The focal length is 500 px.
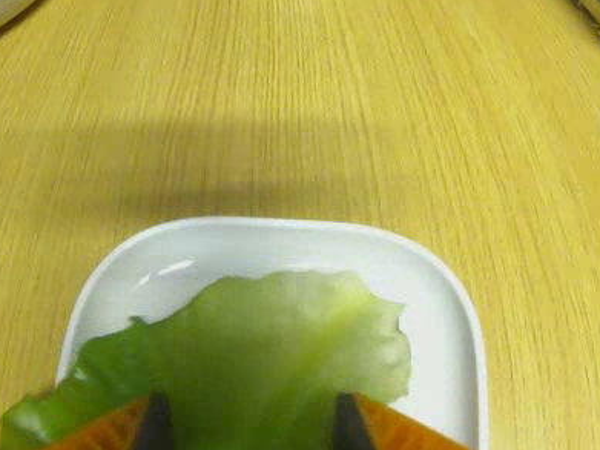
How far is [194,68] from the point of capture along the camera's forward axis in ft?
0.804

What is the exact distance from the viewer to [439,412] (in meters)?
0.153

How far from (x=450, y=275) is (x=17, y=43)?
285mm

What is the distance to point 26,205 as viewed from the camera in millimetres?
192

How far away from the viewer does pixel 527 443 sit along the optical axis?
0.147m

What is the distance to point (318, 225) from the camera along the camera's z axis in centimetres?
18.6

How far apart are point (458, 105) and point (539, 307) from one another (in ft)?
0.402

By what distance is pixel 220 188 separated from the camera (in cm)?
20.2

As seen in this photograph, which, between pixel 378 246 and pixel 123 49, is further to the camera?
pixel 123 49

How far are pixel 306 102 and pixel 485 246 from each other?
0.113m

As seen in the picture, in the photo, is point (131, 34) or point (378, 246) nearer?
point (378, 246)

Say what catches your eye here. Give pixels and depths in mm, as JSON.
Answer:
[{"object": "leafy greens", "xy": [249, 407], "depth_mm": 143}, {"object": "white tray", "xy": [448, 315], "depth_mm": 171}, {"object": "worktop", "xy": [570, 149], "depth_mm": 227}]

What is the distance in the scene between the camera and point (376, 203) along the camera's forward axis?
20.1 centimetres

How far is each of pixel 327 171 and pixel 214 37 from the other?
0.123 m

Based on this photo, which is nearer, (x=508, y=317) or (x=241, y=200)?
(x=508, y=317)

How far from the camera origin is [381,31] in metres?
0.272

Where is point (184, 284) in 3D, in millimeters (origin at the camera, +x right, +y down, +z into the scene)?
(-40, 24, 173)

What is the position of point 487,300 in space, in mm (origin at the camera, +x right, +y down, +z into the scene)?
(70, 32, 178)
